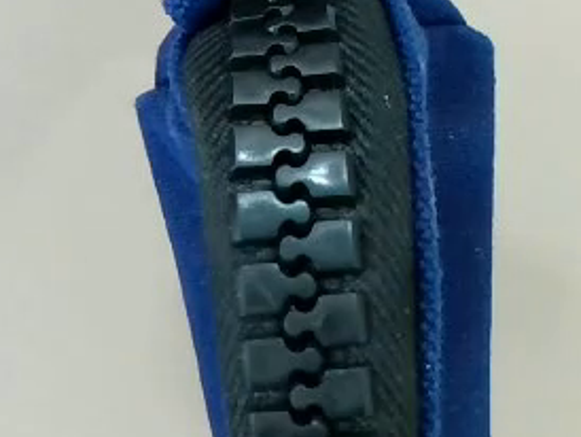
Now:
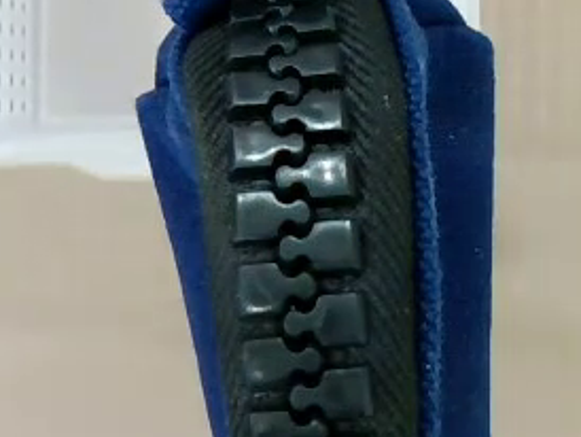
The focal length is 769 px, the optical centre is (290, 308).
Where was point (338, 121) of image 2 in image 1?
moved
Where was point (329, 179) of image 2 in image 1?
moved
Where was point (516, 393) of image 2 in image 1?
out of view
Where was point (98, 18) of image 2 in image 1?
out of view
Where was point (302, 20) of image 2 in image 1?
on the gripper
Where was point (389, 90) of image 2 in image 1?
on the gripper
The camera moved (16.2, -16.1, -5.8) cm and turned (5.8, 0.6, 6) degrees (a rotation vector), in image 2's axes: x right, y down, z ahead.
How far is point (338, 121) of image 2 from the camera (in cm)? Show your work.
In image 1: it moved, so can't triangulate
Depth ~ 7.0 cm
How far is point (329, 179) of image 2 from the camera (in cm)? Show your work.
In image 1: it moved, so can't triangulate
Depth ~ 6.9 cm
